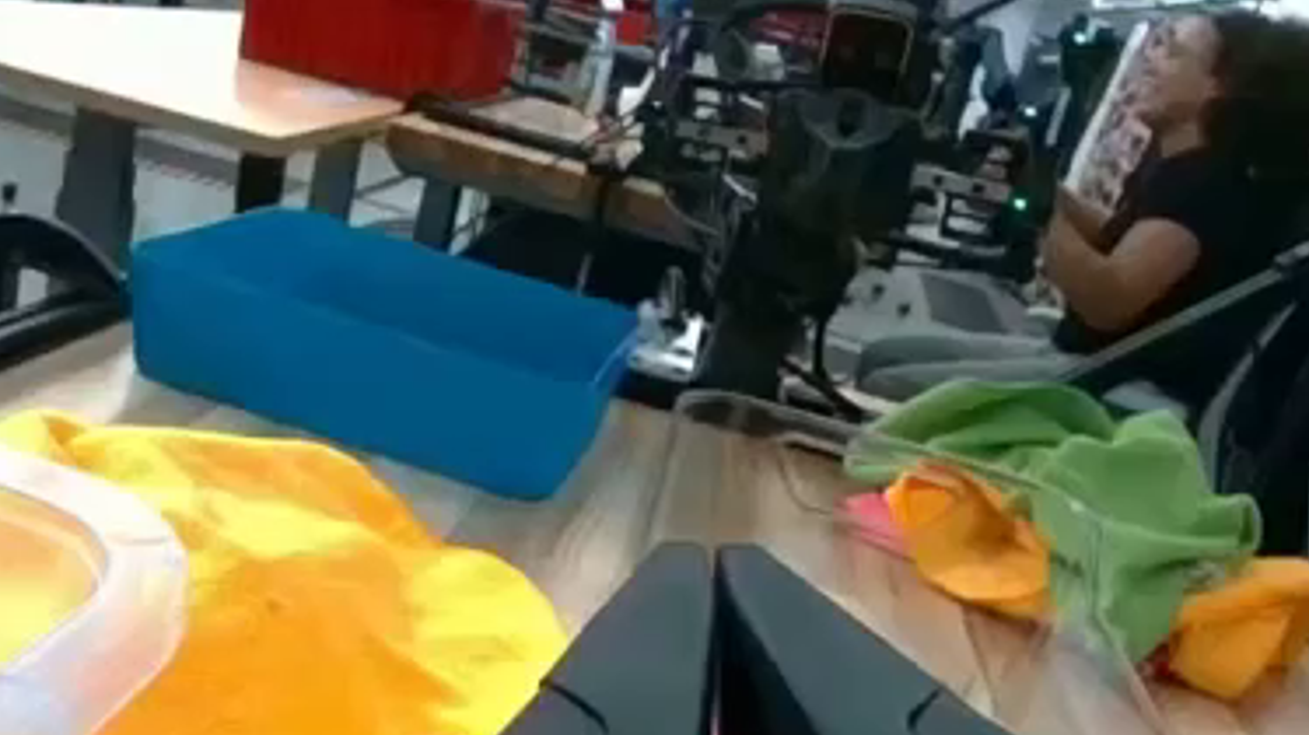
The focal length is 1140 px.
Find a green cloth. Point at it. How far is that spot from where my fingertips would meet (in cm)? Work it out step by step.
Where the fingertips would meet: at (721, 603), depth ≈ 11.0 cm
Green cloth: at (1149, 537), depth ≈ 56.7 cm
Ahead = object depth - fingertip depth = 56.7 - 11.0 = 45.7 cm
Right of the fingertips ≈ 25.8 cm
Down from the fingertips ≈ 4.7 cm
Straight-line distance = √(ahead² + right² + down²) = √(45.7² + 25.8² + 4.7²) = 52.7 cm
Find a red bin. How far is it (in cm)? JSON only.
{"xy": [365, 26], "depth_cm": 203.4}
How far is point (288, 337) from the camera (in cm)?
57.3
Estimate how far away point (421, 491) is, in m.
0.558
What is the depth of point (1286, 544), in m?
0.729
